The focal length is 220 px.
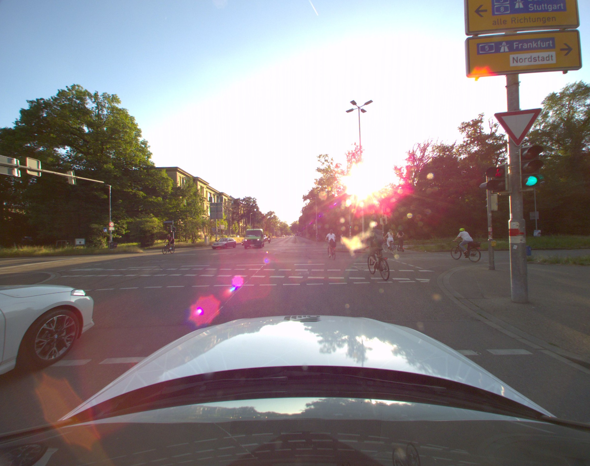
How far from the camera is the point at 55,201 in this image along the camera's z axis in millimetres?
30902

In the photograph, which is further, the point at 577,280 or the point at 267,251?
the point at 267,251

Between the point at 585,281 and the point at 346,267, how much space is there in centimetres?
690

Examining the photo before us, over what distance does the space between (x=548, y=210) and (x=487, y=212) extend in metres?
10.6

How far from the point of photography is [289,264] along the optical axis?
11.2 meters

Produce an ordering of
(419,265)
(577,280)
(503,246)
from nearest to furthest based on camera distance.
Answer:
(577,280) → (419,265) → (503,246)

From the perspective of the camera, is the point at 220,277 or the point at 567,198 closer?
the point at 220,277

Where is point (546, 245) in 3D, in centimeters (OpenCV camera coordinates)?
(1904, 104, 1699)

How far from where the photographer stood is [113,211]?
35.0 meters

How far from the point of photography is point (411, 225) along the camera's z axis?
38.4 m

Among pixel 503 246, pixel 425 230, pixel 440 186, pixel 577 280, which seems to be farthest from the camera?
pixel 425 230

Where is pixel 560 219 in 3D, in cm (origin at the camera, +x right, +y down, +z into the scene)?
(3903, -185, 3293)

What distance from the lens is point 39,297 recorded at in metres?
2.62

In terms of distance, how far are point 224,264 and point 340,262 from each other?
244 inches

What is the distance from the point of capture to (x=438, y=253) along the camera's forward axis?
606 inches

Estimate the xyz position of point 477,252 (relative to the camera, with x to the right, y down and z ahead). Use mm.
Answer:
(8700, 1021, 10775)

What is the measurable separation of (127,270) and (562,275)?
17376 mm

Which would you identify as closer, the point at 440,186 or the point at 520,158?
the point at 520,158

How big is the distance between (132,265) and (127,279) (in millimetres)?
5176

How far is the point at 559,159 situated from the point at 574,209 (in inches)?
317

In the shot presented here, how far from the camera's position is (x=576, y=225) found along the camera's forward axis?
3567cm

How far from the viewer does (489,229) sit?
107 ft

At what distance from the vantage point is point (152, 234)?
31.4 m
